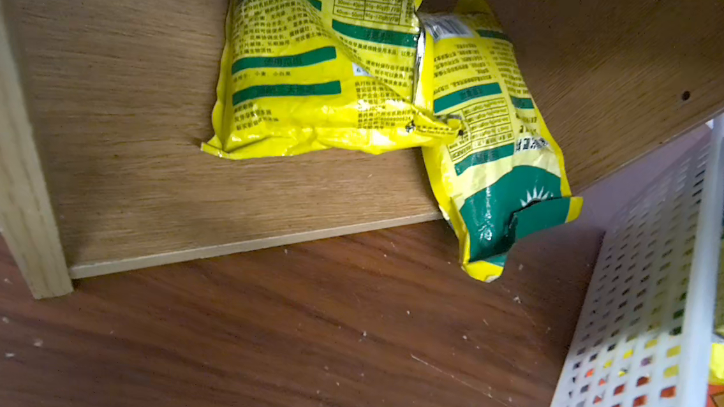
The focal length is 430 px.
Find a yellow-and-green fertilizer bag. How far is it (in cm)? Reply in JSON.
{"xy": [500, 185], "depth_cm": 23.4}
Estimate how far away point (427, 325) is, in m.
0.23
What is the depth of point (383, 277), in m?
0.23
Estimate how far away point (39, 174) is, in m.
0.09
